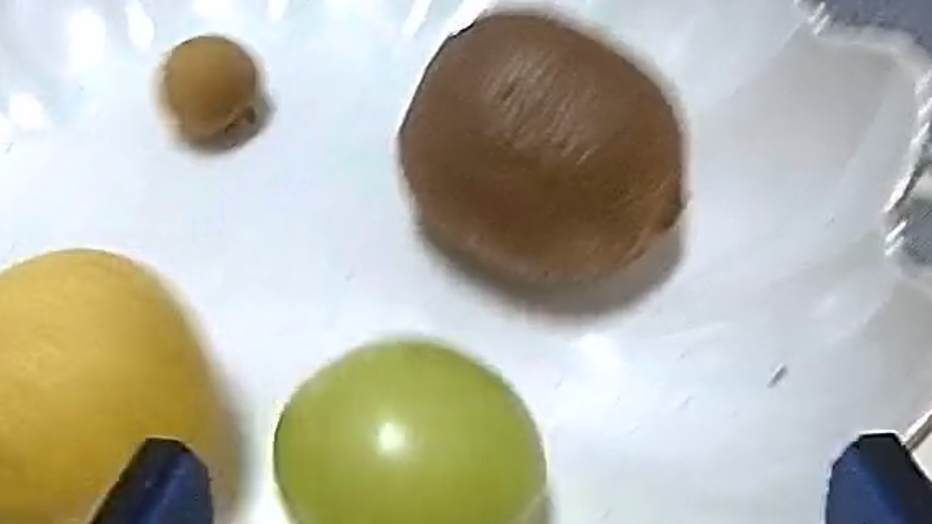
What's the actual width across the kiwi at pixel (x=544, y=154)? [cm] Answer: approximately 6.2 centimeters
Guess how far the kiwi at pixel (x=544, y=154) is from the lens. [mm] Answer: approximately 202 millimeters
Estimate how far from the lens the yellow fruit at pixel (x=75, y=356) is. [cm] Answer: approximately 16.1 centimeters
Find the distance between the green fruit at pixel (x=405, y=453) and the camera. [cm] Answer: approximately 16.2 centimeters
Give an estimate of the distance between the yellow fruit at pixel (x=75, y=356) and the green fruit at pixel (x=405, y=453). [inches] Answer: approximately 2.3 inches
